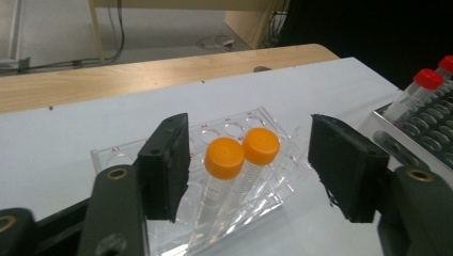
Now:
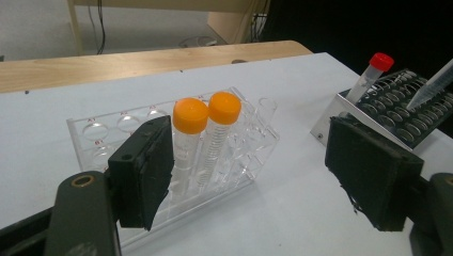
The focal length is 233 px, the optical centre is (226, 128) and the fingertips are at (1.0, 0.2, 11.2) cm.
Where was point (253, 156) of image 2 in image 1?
[284, 184]
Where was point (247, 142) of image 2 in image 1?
[279, 172]
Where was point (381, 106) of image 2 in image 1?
[424, 125]
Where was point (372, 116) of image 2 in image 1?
[414, 138]
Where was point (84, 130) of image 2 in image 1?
[108, 161]
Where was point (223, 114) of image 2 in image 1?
[260, 154]
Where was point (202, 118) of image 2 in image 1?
[238, 163]
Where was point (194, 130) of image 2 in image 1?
[230, 176]
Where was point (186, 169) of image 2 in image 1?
[215, 207]
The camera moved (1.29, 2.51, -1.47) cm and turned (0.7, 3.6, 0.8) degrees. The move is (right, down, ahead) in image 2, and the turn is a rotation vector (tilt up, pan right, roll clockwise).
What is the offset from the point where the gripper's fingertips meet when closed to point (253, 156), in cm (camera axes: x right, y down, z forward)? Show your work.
Match in image 1: (284, 184)
Lens distortion: small
Corrected for the turn = (284, 184) rotated by (-0.7, -3.6, -0.8) degrees = (270, 186)
Disparity in y = 186 − 156 = 30 px
Pixels from centre = 186 − 128 = 58 px
Depth = (focal length × move down − pixels from centre × move ahead) ÷ disparity = (233 × 2.51 − 58 × (-1.47)) ÷ 30 = (584.83 − (-85.26)) ÷ 30 = 670.09 ÷ 30 = 22.3 cm
Right of the camera = (x − centre x) × depth ÷ focal length = (253 − 226) × 22.3 ÷ 233 = 2.6 cm
Down from the camera = (y − centre y) × depth ÷ focal length = (156 − 128) × 22.3 ÷ 233 = 2.7 cm
Offset = (right, down, depth) − fingertips = (2.6, 2.7, 22.3) − (1.0, 0.2, 11.2) = (1.6, 2.5, 11.1) cm
Is that point where the fingertips would close? no
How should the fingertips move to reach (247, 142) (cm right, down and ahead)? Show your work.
Match in image 1: (279, 172)
Lens distortion: small
Corrected for the turn = (279, 172) rotated by (-0.7, -3.6, -0.8) degrees = (265, 174)
Disparity in y = 174 − 142 = 32 px
Pixels from centre = 174 − 128 = 46 px
Depth = (focal length × move down − pixels from centre × move ahead) ÷ disparity = (233 × 2.51 − 46 × (-1.47)) ÷ 32 = (584.83 − (-67.62)) ÷ 32 = 652.45 ÷ 32 = 20.4 cm
Right of the camera = (x − centre x) × depth ÷ focal length = (247 − 226) × 20.4 ÷ 233 = 1.8 cm
Down from the camera = (y − centre y) × depth ÷ focal length = (142 − 128) × 20.4 ÷ 233 = 1.2 cm
Offset = (right, down, depth) − fingertips = (1.8, 1.2, 20.4) − (1.0, 0.2, 11.2) = (0.8, 1.0, 9.2) cm
Is that point where the fingertips would close? no
